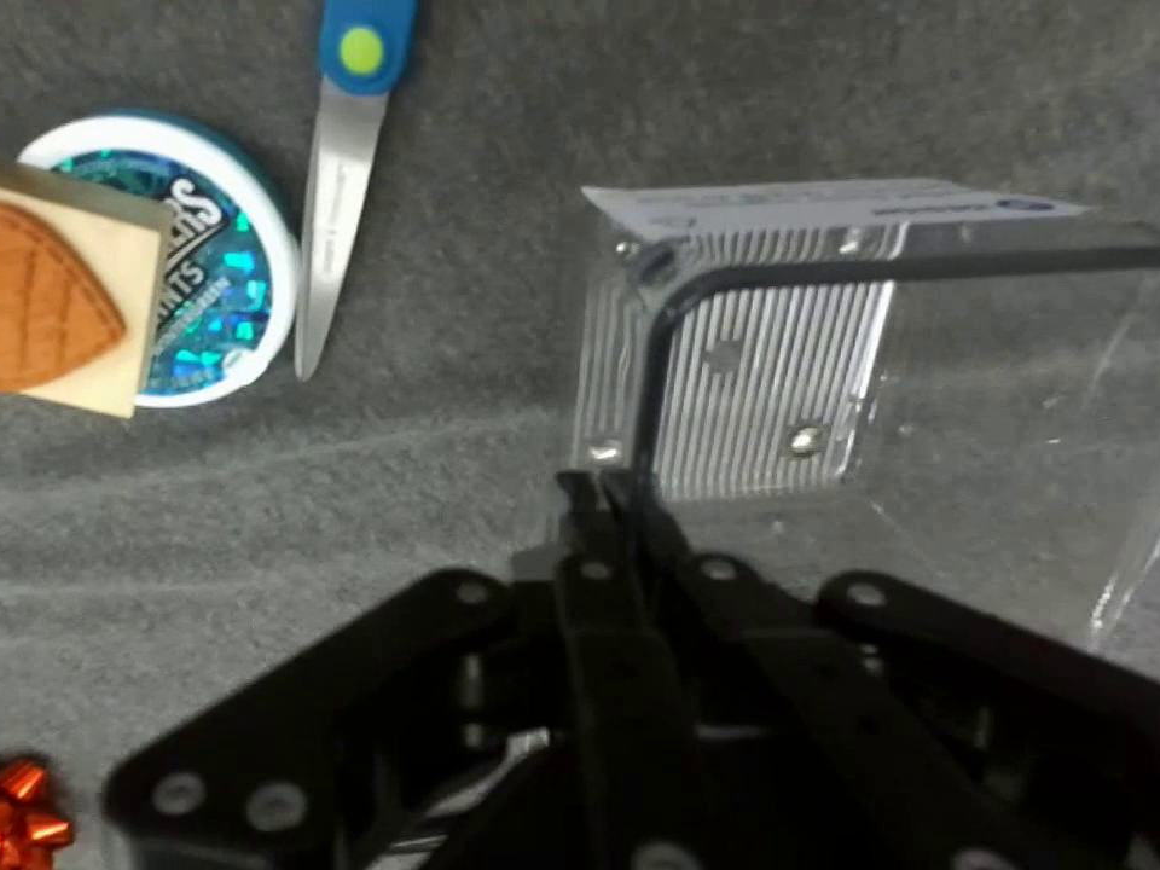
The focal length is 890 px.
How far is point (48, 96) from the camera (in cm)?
21.9
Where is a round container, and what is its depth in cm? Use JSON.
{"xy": [140, 152], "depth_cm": 21.8}
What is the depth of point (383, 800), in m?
0.104
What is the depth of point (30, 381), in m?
0.214
